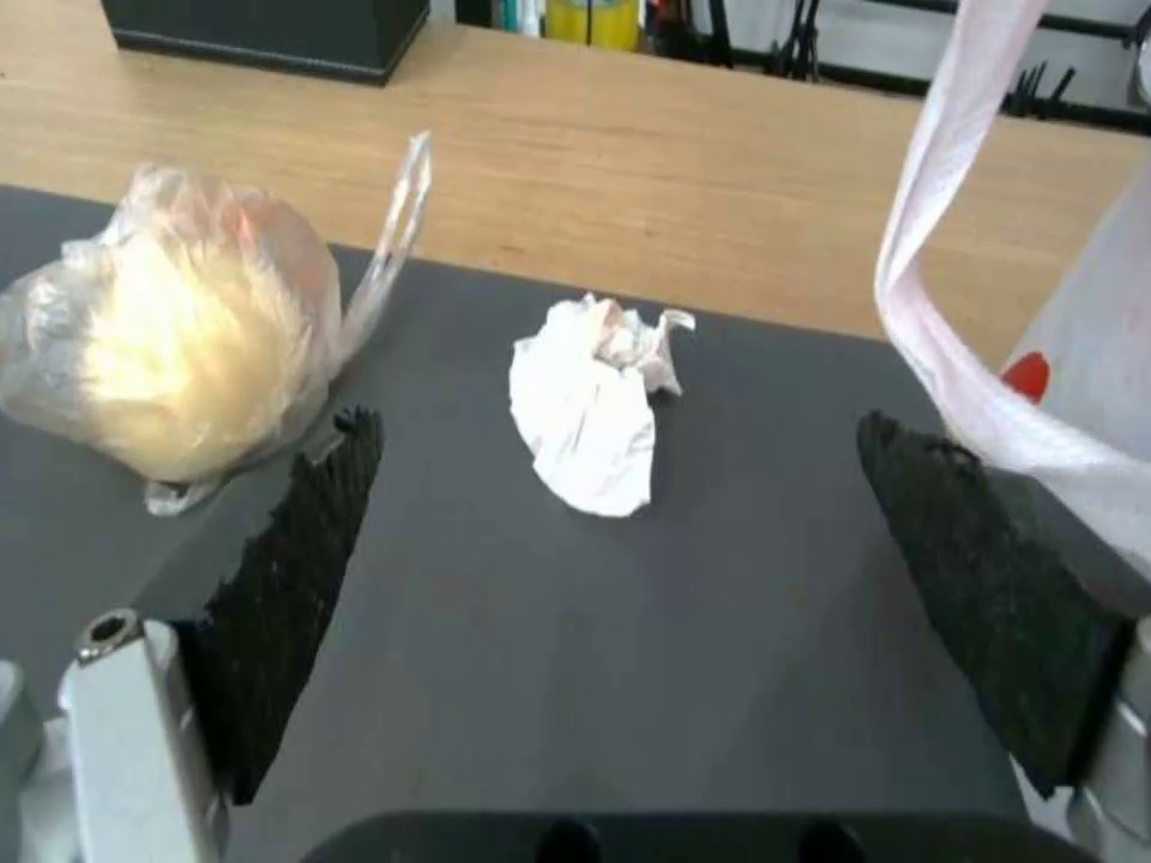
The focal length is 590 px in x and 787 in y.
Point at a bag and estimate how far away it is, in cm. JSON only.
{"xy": [181, 343], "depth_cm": 20.0}
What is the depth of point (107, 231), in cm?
21.1
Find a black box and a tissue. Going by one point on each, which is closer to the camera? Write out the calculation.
Black box: pixel (354, 40), depth ≈ 41.0 cm
Tissue: pixel (582, 379), depth ≈ 22.7 cm
Compare the depths: 22.7 < 41.0
Closer: tissue
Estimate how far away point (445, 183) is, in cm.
36.4
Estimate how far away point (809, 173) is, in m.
0.41
